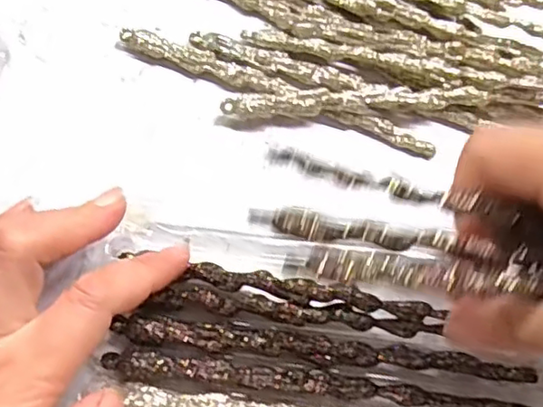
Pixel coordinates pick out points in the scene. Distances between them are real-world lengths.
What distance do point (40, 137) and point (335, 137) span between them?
140 millimetres

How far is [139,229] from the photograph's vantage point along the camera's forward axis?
25.2 centimetres

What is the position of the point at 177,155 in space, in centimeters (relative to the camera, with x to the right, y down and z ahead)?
(-4.4, -2.3, 27.2)

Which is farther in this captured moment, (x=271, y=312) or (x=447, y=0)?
(x=447, y=0)

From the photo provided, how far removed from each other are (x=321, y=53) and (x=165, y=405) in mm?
170

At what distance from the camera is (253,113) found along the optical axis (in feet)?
0.88

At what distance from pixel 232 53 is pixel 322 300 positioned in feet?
0.41

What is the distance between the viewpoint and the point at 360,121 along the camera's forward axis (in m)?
0.28

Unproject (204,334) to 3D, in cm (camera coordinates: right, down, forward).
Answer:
(-2.7, 4.9, 23.3)

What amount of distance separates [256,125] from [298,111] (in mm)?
21

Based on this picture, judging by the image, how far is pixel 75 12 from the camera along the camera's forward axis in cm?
29.3

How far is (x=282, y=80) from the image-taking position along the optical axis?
0.924ft

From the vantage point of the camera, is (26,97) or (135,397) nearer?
(135,397)

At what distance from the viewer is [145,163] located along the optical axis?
0.880 ft

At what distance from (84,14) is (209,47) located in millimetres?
74

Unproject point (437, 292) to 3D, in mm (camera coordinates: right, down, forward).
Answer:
(58, 31, 236)

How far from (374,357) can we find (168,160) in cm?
11.8

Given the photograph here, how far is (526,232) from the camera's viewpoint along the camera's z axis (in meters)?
0.20

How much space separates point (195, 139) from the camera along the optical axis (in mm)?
275

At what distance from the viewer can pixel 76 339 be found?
196mm

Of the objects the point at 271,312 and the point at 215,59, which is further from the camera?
the point at 215,59
